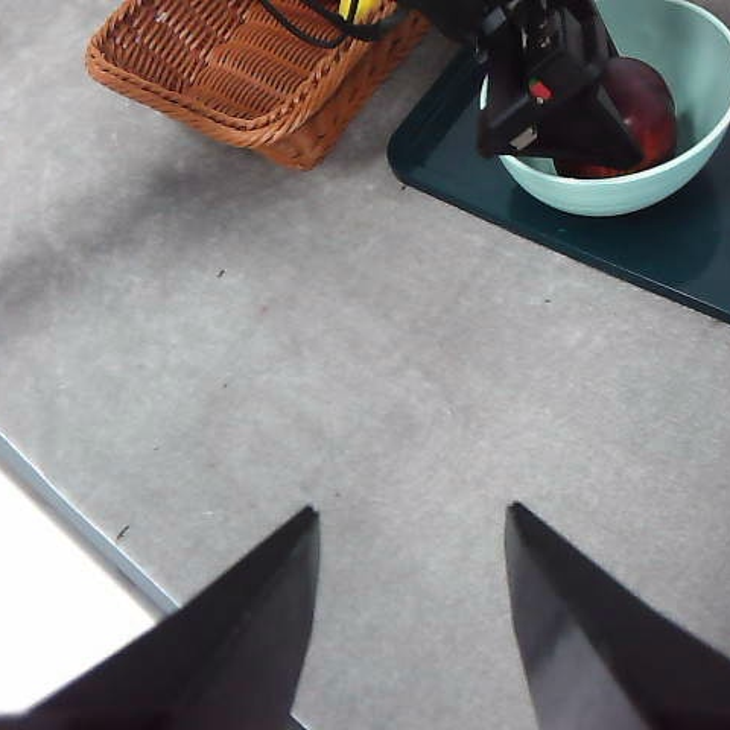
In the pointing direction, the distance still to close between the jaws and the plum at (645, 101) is twenty-three centimetres.
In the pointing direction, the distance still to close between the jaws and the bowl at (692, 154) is twenty centimetres.
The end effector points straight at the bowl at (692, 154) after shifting twelve centimetres to the right and five centimetres up.
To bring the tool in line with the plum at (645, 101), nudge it right.
